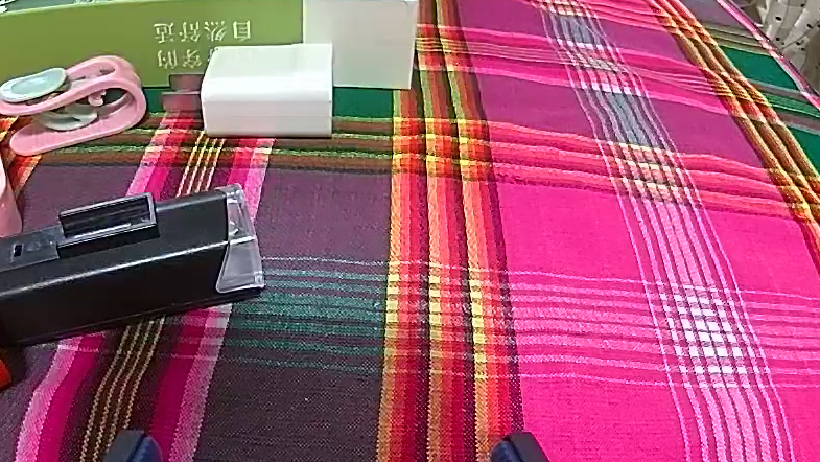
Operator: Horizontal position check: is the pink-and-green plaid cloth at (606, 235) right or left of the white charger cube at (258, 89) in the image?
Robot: right
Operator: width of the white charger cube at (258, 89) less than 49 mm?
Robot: yes
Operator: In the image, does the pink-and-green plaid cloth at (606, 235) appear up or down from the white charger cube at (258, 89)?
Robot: down
